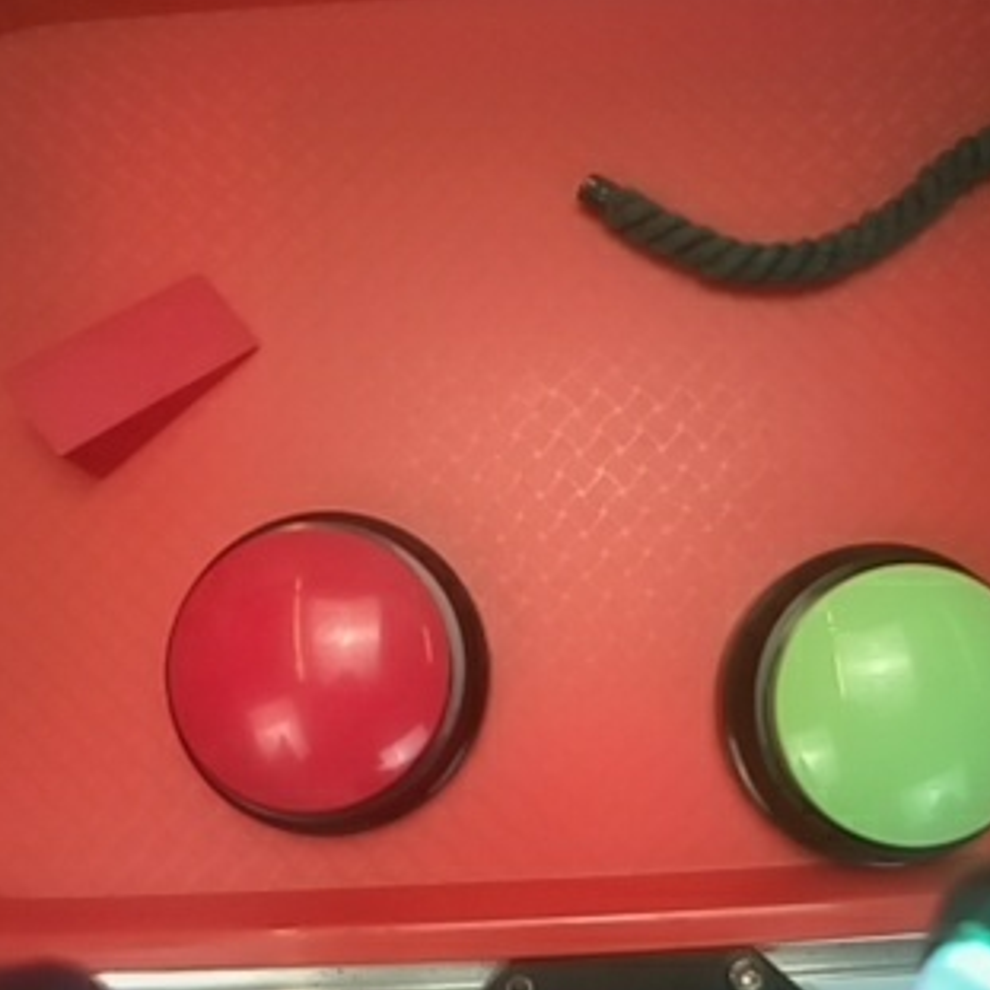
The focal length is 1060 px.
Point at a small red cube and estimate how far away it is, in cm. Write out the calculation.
Location: (128, 370)
Opposite edges: (38, 440), (217, 292)
Apparent span = sqrt((217 - 38)**2 + (440 - 292)**2) = 232 px
Actual span ~ 6.6 cm
Depth = focal length * actual span / apparent span = 1060 * 6.6 / 232 = 30.2 cm
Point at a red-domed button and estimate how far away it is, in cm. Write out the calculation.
Location: (316, 670)
Opposite edges: (214, 787), (439, 561)
Apparent span = sqrt((439 - 214)**2 + (787 - 561)**2) = 319 px
Actual span ~ 8.3 cm
Depth = focal length * actual span / apparent span = 1060 * 8.3 / 319 = 27.6 cm
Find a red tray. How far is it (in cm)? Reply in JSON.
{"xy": [533, 4], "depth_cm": 31.3}
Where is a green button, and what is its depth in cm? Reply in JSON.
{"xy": [905, 705], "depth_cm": 26.4}
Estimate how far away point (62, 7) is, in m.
0.307
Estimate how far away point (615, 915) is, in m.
0.281
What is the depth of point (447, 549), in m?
0.299
